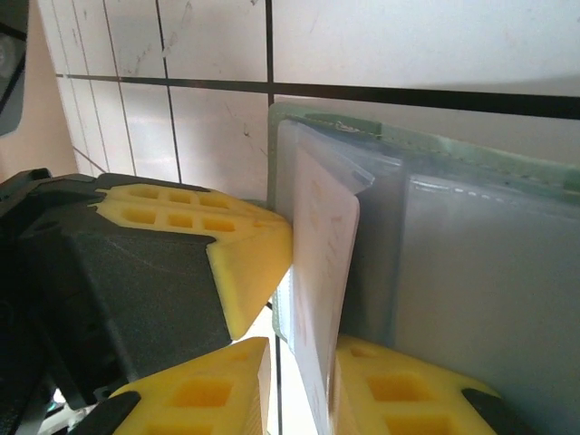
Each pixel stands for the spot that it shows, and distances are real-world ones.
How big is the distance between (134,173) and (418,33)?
0.906 feet

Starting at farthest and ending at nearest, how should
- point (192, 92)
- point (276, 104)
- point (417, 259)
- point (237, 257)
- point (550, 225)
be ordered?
point (192, 92) > point (276, 104) > point (237, 257) > point (417, 259) > point (550, 225)

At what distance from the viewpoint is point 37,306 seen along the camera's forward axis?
0.096 m

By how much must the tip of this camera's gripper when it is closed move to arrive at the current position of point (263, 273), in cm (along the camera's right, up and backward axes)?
(-1.1, 1.8, -2.3)

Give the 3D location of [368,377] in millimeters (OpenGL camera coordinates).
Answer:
(15, -30, -68)

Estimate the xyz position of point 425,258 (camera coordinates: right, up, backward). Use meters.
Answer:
(0.031, -0.009, -0.082)

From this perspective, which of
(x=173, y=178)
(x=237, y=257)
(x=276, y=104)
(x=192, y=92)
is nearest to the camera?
(x=237, y=257)

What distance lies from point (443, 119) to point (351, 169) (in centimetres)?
2.5

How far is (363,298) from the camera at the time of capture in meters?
0.099

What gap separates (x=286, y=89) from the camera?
0.406 feet

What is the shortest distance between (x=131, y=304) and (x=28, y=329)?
0.027 metres

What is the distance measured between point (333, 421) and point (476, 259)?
5.0 cm

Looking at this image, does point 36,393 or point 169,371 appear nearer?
point 169,371

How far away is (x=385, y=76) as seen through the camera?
0.302ft

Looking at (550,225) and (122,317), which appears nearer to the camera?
(550,225)

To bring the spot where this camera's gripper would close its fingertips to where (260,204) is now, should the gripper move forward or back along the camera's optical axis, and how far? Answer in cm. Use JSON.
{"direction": "forward", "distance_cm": 6.4}

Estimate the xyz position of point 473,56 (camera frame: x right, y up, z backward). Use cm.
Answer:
(3.9, 3.5, -7.5)

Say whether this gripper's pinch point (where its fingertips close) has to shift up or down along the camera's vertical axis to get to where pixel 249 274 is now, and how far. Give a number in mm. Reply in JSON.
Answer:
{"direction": "up", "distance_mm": 18}

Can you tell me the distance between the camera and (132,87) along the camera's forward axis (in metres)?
0.253

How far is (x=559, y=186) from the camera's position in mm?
65

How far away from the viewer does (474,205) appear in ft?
0.235

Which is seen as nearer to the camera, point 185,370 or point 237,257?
point 185,370

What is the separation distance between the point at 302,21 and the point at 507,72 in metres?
0.065

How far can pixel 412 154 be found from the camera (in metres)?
0.086

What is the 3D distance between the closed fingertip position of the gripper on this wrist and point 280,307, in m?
0.070

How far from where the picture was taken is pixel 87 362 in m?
0.107

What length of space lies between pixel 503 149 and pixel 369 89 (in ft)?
0.127
